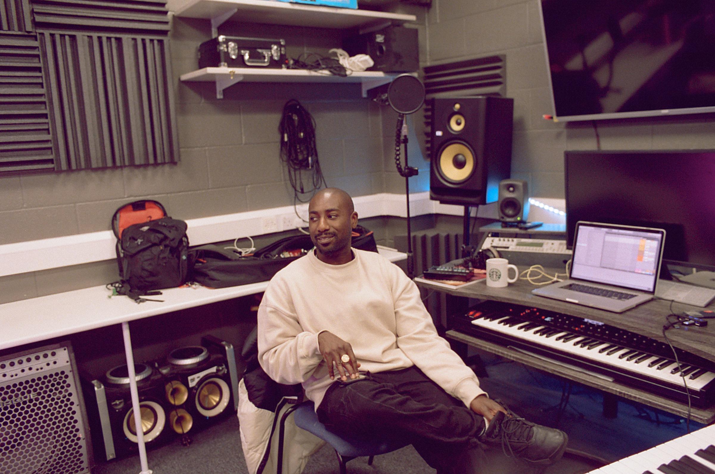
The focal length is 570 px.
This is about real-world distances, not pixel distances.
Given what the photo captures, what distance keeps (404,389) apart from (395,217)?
1.85 m

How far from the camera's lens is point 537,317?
2043 millimetres

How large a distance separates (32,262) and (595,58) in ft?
8.38

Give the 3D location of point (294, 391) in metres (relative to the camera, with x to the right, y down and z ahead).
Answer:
(-0.22, 0.55, 2.01)

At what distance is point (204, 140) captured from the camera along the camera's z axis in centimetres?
284

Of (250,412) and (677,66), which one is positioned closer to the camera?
(250,412)

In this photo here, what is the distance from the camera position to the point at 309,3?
2719 millimetres

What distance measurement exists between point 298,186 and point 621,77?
66.3 inches

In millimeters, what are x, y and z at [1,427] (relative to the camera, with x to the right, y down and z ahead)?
(-1311, 698, 2090)

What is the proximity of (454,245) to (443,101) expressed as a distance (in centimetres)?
83

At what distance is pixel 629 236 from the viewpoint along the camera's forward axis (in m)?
2.00

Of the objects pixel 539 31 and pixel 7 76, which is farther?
pixel 539 31

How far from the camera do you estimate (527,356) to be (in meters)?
1.90

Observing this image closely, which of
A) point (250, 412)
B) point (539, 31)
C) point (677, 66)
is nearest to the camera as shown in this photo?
point (250, 412)

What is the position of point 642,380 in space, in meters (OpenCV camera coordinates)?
(0.80, 0.40, 1.61)

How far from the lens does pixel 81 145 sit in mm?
2488

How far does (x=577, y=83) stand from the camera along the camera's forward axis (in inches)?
100

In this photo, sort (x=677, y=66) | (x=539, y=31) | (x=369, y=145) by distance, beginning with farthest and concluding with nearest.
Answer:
1. (x=369, y=145)
2. (x=539, y=31)
3. (x=677, y=66)

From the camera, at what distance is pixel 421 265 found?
331cm

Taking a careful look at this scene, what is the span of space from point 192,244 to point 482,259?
140 cm

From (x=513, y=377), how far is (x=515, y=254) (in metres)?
0.91

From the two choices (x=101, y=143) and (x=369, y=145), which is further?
(x=369, y=145)

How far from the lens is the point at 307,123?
123 inches
